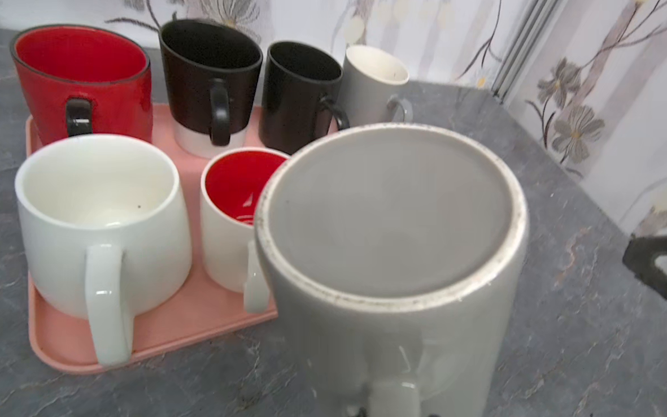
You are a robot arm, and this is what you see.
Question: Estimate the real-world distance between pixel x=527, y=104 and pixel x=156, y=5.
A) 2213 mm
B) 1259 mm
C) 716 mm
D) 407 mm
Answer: C)

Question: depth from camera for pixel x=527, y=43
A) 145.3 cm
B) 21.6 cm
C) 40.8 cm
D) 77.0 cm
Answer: D)

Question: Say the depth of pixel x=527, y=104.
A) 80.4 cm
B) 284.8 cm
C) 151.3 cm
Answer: A)

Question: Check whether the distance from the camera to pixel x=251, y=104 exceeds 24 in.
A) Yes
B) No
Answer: B)

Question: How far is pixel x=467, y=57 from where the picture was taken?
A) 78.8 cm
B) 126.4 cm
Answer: A)

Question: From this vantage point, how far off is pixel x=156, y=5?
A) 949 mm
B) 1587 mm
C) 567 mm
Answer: C)

